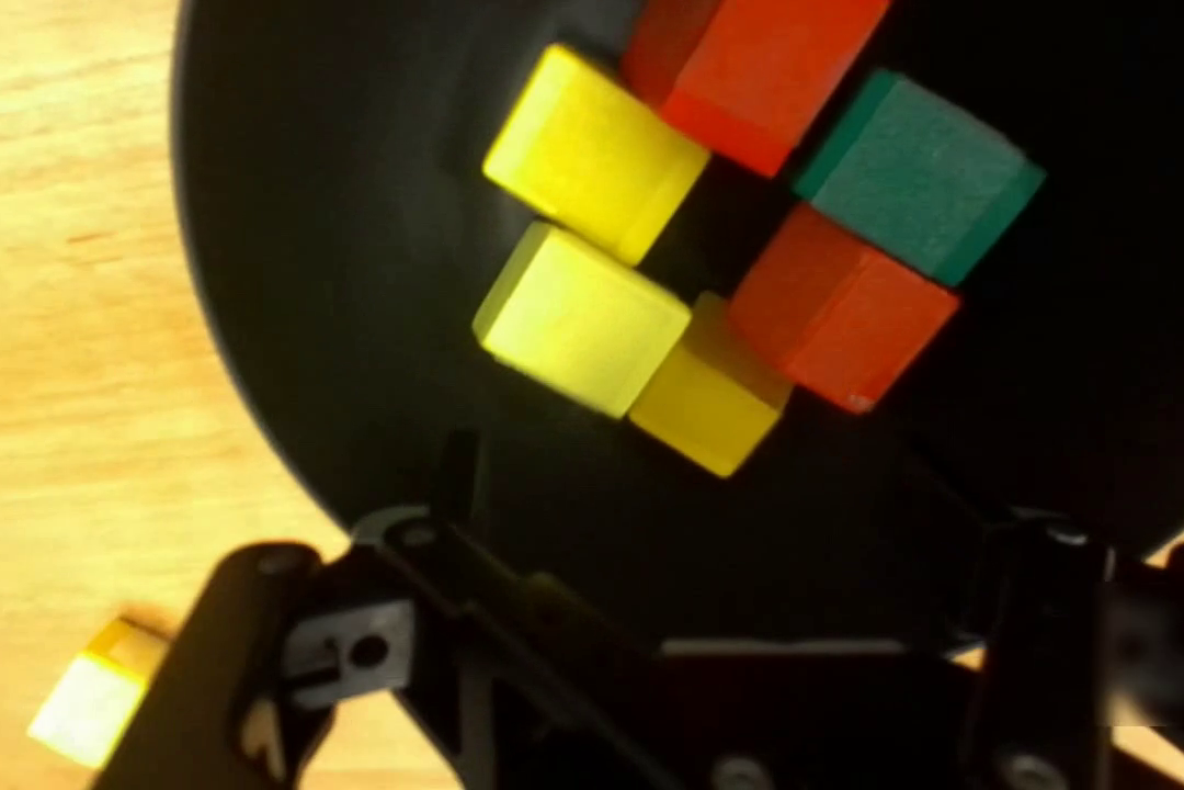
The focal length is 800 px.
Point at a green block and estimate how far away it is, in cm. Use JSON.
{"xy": [922, 177], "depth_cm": 14.8}
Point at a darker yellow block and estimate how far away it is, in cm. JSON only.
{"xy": [712, 399], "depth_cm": 17.3}
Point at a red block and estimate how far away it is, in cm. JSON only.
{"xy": [763, 66], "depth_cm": 13.6}
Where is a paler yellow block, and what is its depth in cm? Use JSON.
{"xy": [582, 319], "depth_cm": 16.6}
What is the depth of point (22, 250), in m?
0.204
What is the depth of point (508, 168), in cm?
15.9
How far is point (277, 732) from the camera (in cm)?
9.0
